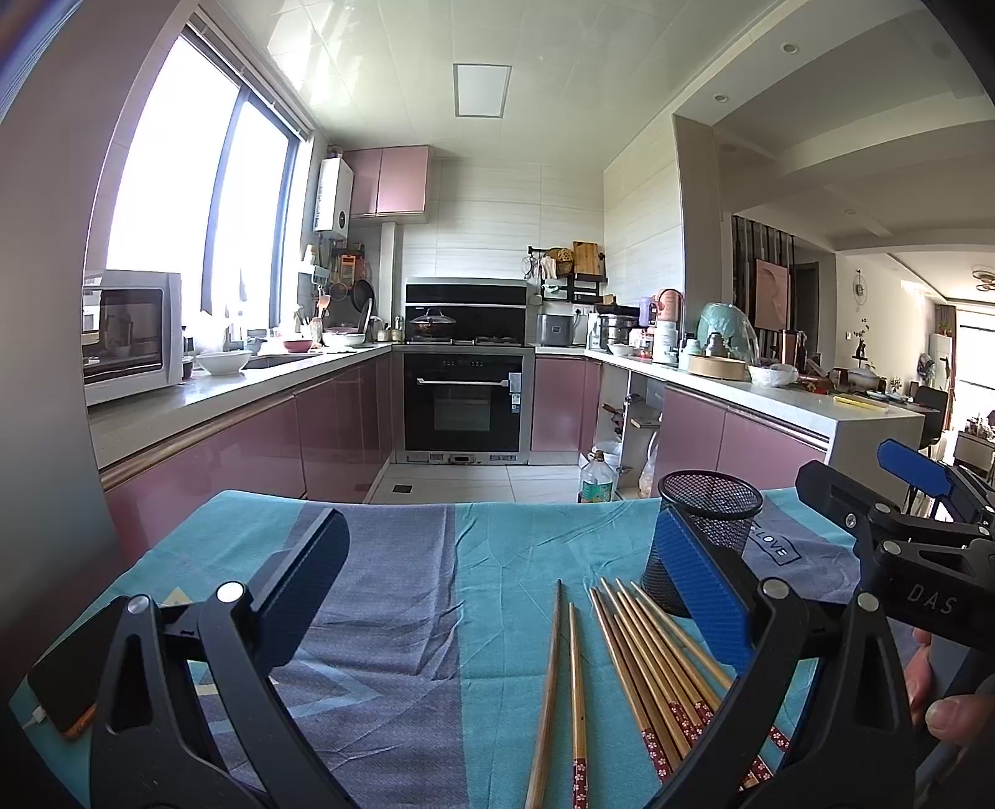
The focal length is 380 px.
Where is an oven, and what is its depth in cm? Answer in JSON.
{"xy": [464, 408], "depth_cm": 241.1}
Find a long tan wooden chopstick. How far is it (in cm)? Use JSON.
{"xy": [547, 701], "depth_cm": 16.6}
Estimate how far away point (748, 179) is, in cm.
218.8
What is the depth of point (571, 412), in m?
2.462
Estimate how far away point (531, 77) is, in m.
1.445
